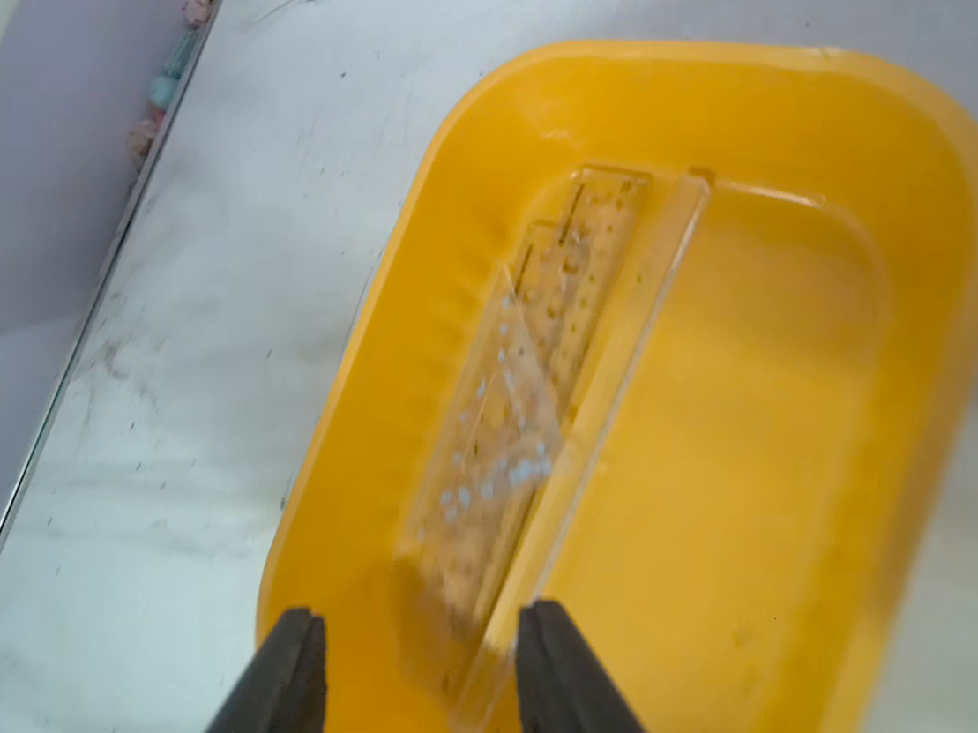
Operator: tool tip to the rulers @ <507, 413>, distance please
[metres]
Robot: Looks like 0.156 meters.
